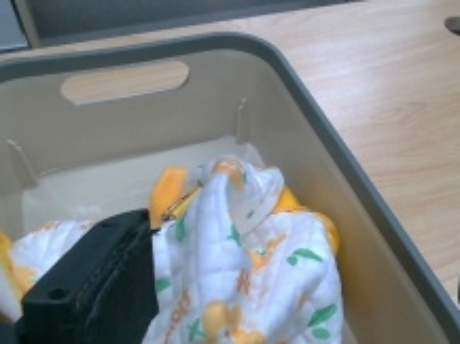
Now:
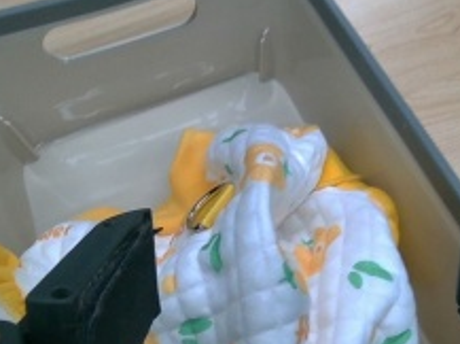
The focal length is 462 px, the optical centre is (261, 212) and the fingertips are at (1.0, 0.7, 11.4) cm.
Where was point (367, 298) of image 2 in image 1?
[300, 271]
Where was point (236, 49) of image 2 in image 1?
[218, 115]
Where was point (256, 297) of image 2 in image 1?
[207, 248]
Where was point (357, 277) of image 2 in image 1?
[293, 259]
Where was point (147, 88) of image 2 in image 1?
[141, 137]
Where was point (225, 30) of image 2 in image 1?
[210, 97]
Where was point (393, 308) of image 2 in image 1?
[321, 283]
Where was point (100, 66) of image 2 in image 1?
[104, 113]
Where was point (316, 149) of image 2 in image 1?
[274, 179]
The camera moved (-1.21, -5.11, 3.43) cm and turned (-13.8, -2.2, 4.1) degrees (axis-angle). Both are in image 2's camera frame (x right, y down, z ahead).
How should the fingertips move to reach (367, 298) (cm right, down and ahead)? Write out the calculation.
In image 1: (300, 271)
Lens distortion: small
With the camera's turn undone = (300, 271) rotated by (13.8, 2.2, -4.1) degrees = (318, 156)
Parallax in y = 156 − 298 = -142 px
Pixels from centre = 156 − 212 = -56 px
Depth = (focal length × move down − pixels from centre × move ahead) / parallax = (462 × (-5.11) − (-56) × 3.43) / (-142) = (-2360.82 − (-192.08)) / (-142) = -2168.74 / (-142) = 15.3 cm
Right of the camera = (x − centre x) × depth / focal length = (367 − 261) × 15.3 / 462 = 3.5 cm
Down from the camera = (y − centre y) × depth / focal length = (298 − 212) × 15.3 / 462 = 2.8 cm
Offset = (right, down, depth) − fingertips = (3.5, 2.8, 15.3) − (1.0, 0.7, 11.4) = (2.5, 2.1, 3.9) cm
Between the fingers? no
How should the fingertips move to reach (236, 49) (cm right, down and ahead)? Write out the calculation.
In image 1: (218, 115)
Lens distortion: small
With the camera's turn undone = (218, 115) rotated by (13.8, 2.2, -4.1) degrees = (221, -6)
Parallax in y = -6 − 49 = -55 px
Pixels from centre = -6 − 212 = -218 px
Depth = (focal length × move down − pixels from centre × move ahead) / parallax = (462 × (-5.11) − (-218) × 3.43) / (-55) = (-2360.82 − (-747.74)) / (-55) = -1613.08 / (-55) = 29.3 cm
Right of the camera = (x − centre x) × depth / focal length = (236 − 261) × 29.3 / 462 = -1.6 cm
Down from the camera = (y − centre y) × depth / focal length = (49 − 212) × 29.3 / 462 = -10.3 cm
Offset = (right, down, depth) − fingertips = (-1.6, -10.3, 29.3) − (1.0, 0.7, 11.4) = (-2.6, -11.0, 17.9) cm
Between the fingers? no
